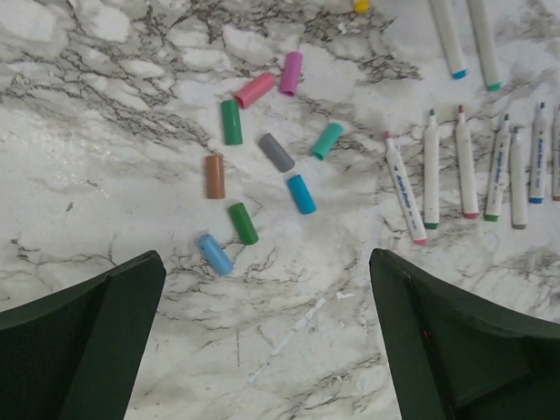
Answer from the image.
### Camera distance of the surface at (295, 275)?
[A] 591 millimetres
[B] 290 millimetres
[B] 290 millimetres

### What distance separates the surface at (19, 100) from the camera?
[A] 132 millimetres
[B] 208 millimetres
[B] 208 millimetres

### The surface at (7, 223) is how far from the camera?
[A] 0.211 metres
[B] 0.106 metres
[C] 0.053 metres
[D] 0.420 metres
[A] 0.211 metres

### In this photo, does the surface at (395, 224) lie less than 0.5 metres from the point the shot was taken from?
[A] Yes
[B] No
[A] Yes

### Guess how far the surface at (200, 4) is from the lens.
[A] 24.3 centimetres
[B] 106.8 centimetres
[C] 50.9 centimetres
[A] 24.3 centimetres

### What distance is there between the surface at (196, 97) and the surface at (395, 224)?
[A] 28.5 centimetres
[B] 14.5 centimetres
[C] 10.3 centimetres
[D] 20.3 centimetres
[D] 20.3 centimetres

